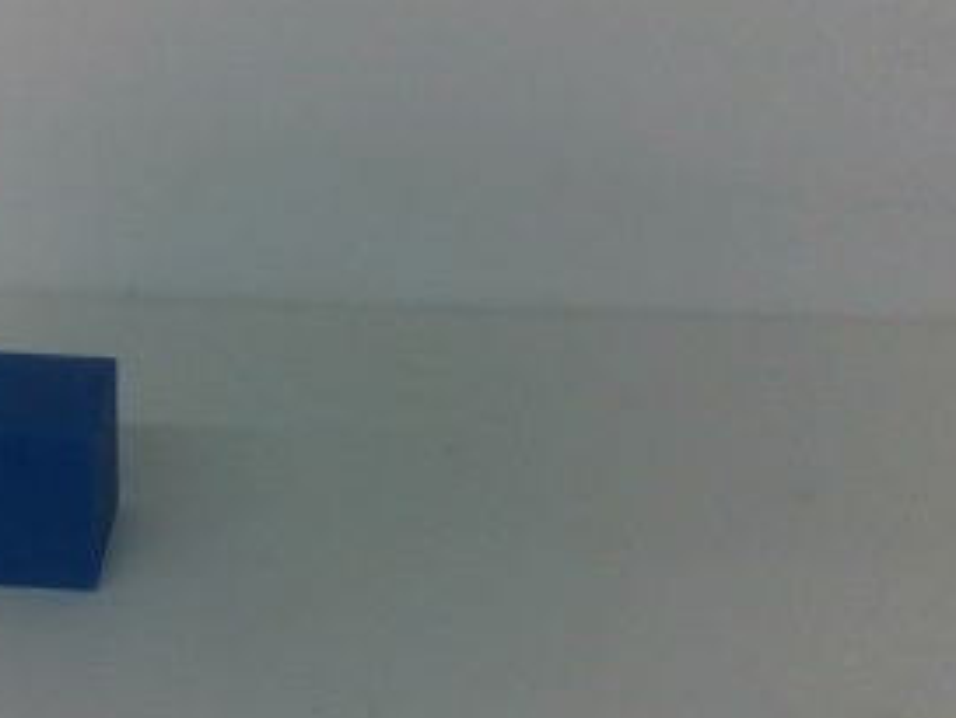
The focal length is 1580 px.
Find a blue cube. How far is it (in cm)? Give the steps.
Pixel: (15, 429)
Endpoints: (14, 355), (14, 583)
Apparent size = 583 - 355 = 228 px
Physical size ~ 6.8 cm
Distance from the camera = focal length * physical size / apparent size = 1580 * 6.8 / 228 = 47.1 cm
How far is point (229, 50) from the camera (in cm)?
59.3
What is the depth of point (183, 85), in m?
0.599
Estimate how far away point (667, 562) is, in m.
0.480
